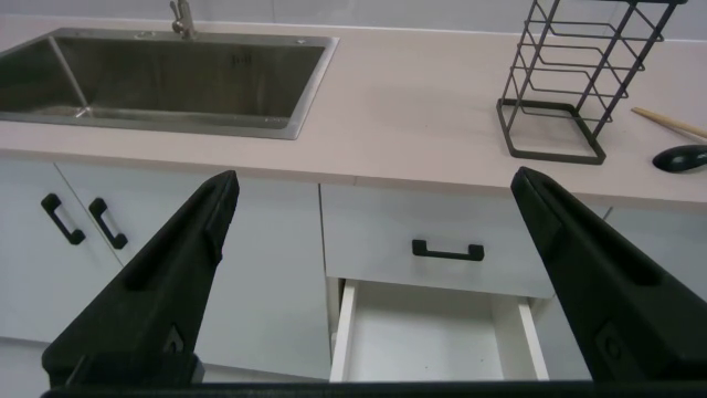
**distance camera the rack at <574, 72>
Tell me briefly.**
Seen from the camera, the rack at <574, 72> lies at a depth of 70.6 cm.

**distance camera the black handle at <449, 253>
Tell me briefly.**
Seen from the camera, the black handle at <449, 253> lies at a depth of 51.1 cm.

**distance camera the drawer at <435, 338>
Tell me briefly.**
Seen from the camera, the drawer at <435, 338> lies at a depth of 71.4 cm.

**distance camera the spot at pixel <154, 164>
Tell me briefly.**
Seen from the camera, the spot at pixel <154, 164> lies at a depth of 46.3 cm.

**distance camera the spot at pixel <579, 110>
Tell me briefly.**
Seen from the camera, the spot at pixel <579, 110> lies at a depth of 55.2 cm.

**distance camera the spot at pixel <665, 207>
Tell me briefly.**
Seen from the camera, the spot at pixel <665, 207> lies at a depth of 42.7 cm.

